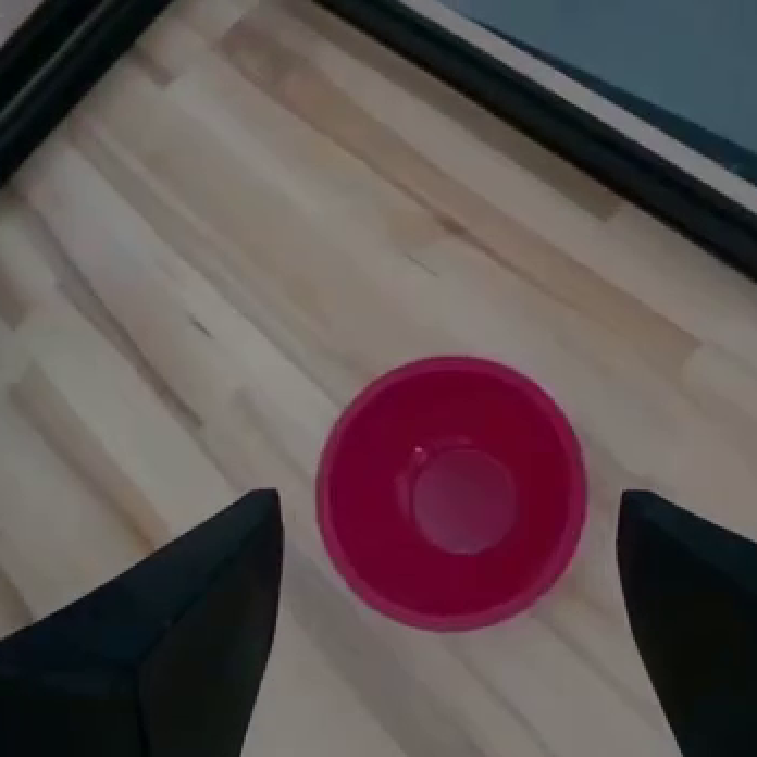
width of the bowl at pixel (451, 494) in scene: 112 millimetres
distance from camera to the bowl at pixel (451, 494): 346 millimetres
